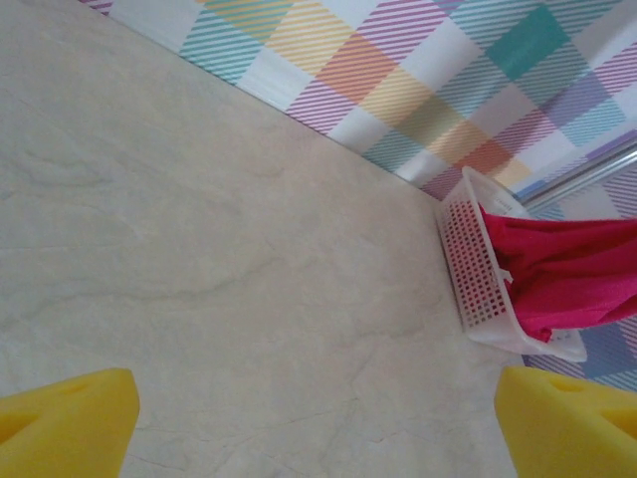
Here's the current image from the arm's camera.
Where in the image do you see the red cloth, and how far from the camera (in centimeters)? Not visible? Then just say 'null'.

(568, 273), 54.5cm

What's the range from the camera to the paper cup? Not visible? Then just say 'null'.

null

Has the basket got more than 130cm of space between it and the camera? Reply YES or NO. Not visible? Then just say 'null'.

NO

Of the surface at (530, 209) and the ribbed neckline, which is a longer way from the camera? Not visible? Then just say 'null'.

null

